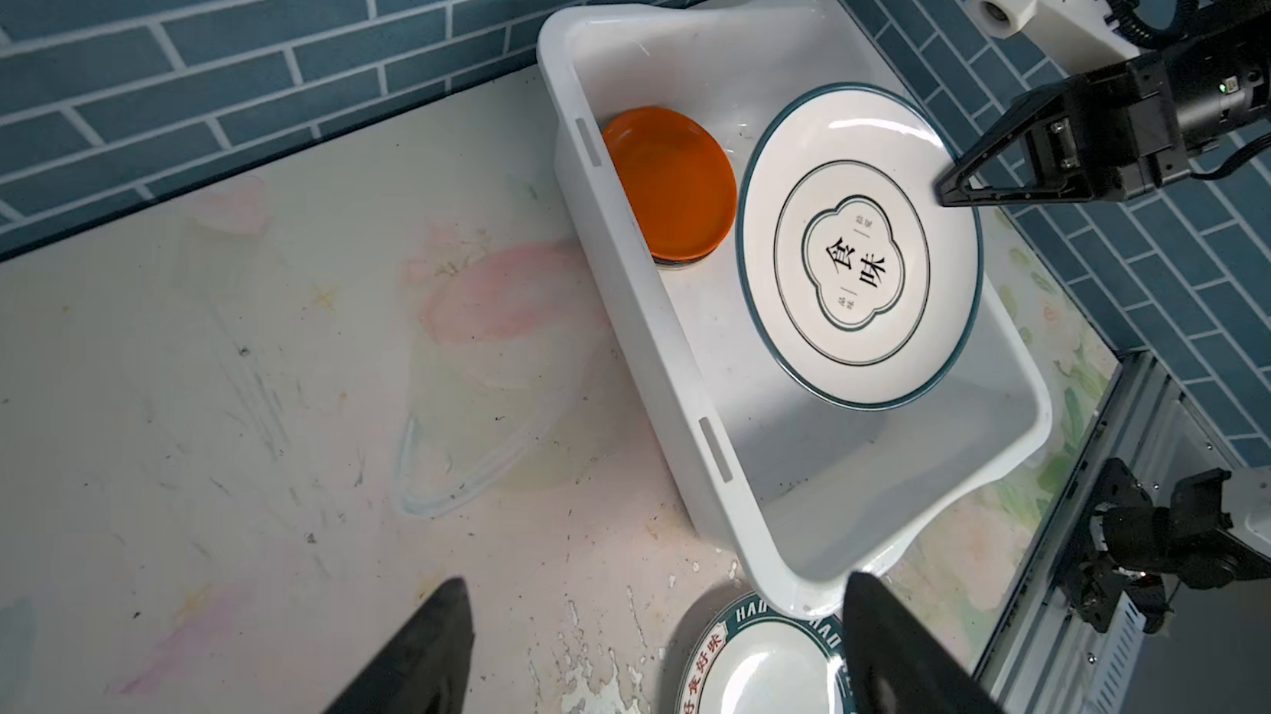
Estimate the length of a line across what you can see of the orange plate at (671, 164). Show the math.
Physical size ≈ 14.6 cm
Edge pixels: (648, 107), (709, 253)
Size in pixels = √((709 − 648)² + (253 − 107)²) = 158 px
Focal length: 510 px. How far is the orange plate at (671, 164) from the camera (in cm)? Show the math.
Distance from the camera = focal length × physical size ÷ size in pixels = 510 × 14.6 ÷ 158 = 47.1 cm
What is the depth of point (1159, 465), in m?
0.68
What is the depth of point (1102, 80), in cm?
28.1
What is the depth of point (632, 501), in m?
0.43
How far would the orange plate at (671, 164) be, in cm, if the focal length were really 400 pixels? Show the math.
Distance from the camera = focal length × physical size ÷ size in pixels = 400 × 14.6 ÷ 158 = 37.0 cm
